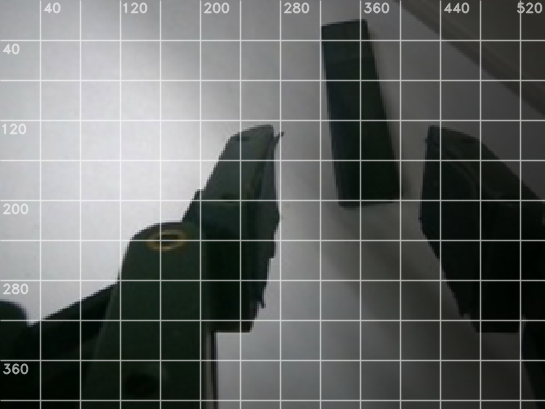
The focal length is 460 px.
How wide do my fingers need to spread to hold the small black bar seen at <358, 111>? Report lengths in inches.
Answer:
0.6 inches
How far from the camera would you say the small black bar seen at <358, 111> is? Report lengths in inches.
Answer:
5.5 inches
